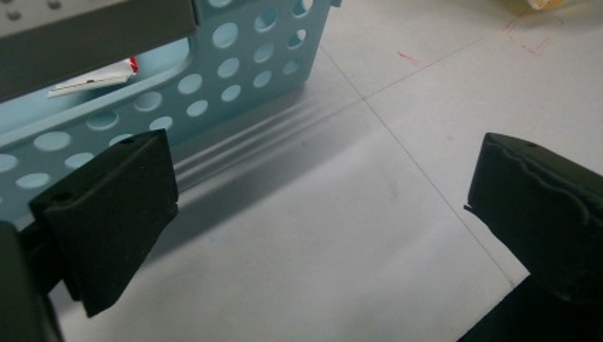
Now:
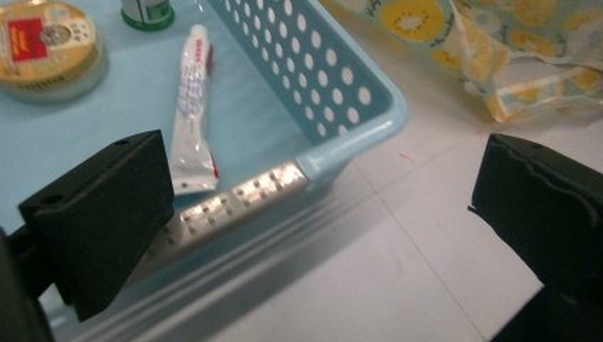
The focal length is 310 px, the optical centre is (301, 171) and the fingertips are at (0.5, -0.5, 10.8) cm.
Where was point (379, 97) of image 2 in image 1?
out of view
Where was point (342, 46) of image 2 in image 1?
out of view
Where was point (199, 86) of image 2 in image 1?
out of view
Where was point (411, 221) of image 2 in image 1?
[411, 134]
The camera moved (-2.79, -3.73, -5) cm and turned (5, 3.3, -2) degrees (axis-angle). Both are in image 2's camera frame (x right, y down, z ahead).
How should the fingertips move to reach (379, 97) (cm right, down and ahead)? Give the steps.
Match in image 1: out of view, so can't triangulate
Estimated depth ≈ 15.0 cm
Right of the camera = (x - centre x) × depth / focal length = (379 - 301) × 15.0 / 310 = 3.8 cm
Down from the camera = (y - centre y) × depth / focal length = (97 - 171) × 15.0 / 310 = -3.6 cm
From the fingertips = (right, down, depth) - fingertips = (3.8, -3.6, 15.0) - (0.5, -0.5, 10.8) = (3.3, -3.1, 4.2) cm
Would the fingertips close on that exact spot? no
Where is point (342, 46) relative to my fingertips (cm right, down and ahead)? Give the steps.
Match in image 1: out of view, so can't triangulate
Estimated depth ≈ 15.7 cm
Right of the camera = (x - centre x) × depth / focal length = (342 - 301) × 15.7 / 310 = 2.1 cm
Down from the camera = (y - centre y) × depth / focal length = (46 - 171) × 15.7 / 310 = -6.3 cm
From the fingertips = (right, down, depth) - fingertips = (2.1, -6.3, 15.7) - (0.5, -0.5, 10.8) = (1.6, -5.8, 4.9) cm
Would the fingertips close on that exact spot? no
